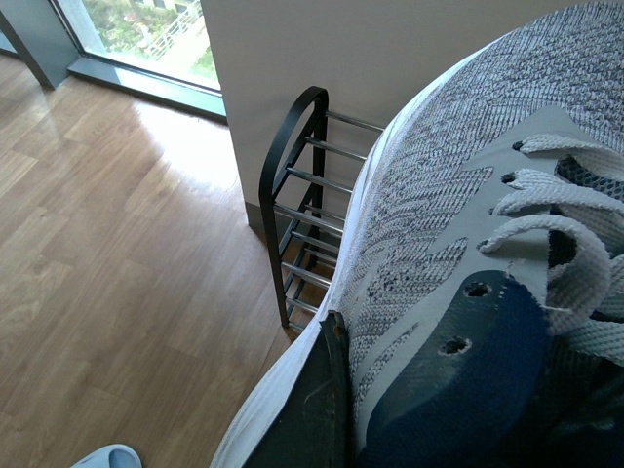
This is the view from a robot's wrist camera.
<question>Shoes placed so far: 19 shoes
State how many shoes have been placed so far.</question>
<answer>19 shoes</answer>
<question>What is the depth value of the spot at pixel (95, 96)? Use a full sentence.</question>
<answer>The distance from the camera to the spot at pixel (95, 96) comes out to 1337 millimeters.</answer>
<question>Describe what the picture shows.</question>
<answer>A grey knitted shoe with pale laces and a dark blue section is seen very close to the camera, with a metal rack, a wood-look floor and a bright window behind it.</answer>
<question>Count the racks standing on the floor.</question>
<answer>One rack</answer>
